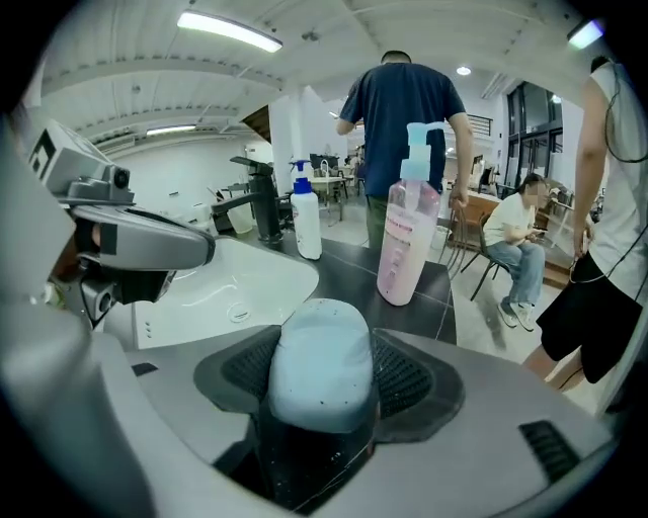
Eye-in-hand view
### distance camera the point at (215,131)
roughly 3.394 metres

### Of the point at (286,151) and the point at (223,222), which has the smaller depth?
the point at (223,222)

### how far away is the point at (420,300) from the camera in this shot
roughly 0.181 metres

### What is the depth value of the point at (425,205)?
roughly 0.125 metres

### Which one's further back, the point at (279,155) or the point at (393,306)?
the point at (279,155)

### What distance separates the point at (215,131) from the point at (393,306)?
roughly 6.190 metres

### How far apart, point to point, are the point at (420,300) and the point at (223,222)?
roughly 0.569 metres

